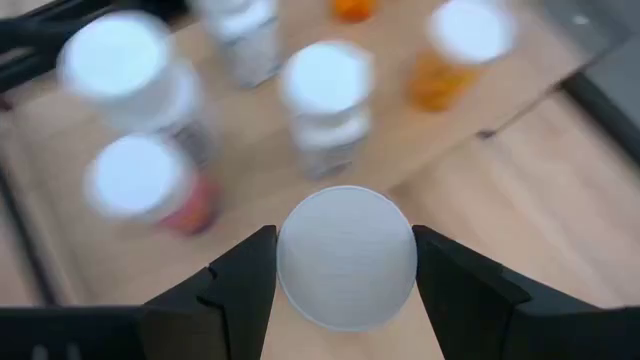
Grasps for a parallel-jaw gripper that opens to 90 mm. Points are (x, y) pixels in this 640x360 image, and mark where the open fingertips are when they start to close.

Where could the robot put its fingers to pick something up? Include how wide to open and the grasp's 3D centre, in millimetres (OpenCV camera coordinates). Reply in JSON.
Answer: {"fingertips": [[116, 222], [204, 158]], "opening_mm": 56, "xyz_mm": [-83, 4, 174]}

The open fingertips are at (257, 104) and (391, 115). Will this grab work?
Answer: Yes

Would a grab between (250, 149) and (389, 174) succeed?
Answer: No

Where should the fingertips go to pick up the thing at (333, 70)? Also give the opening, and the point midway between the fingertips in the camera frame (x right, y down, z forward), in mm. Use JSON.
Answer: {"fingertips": [[267, 105], [382, 119]], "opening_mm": 67, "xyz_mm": [5, -40, 186]}

